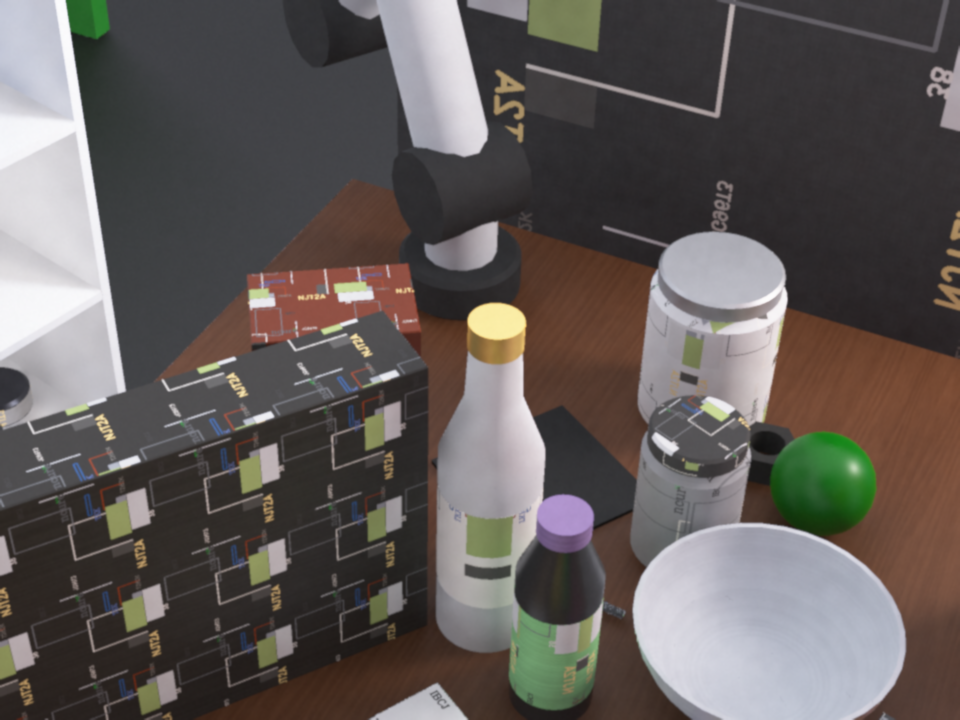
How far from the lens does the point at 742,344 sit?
1045 millimetres

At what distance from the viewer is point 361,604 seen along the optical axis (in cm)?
94.1

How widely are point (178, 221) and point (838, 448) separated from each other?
5.084 ft

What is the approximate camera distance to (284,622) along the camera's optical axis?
91.6cm

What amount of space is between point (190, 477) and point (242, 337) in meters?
0.386

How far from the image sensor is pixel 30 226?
6.251ft

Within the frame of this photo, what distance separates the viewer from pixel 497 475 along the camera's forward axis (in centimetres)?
87.8

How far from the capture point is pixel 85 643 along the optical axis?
0.846 m

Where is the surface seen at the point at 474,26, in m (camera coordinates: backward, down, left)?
(-1.333, -0.275, 0.005)

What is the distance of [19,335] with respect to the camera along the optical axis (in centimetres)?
180.7

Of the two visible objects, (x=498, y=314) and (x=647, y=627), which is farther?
(x=647, y=627)

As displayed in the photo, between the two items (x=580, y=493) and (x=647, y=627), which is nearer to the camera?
(x=647, y=627)

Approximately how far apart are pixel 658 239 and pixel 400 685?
1.824ft

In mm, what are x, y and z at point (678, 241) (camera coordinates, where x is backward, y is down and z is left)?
(-1079, -79, -132)

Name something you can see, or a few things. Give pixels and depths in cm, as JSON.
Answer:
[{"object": "ball", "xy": [823, 483], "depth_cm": 100.7}, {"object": "bottle", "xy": [556, 614], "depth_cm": 86.8}]

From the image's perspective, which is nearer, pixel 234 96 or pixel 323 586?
pixel 323 586

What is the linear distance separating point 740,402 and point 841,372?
0.434ft

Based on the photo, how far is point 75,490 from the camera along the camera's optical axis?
2.559 ft
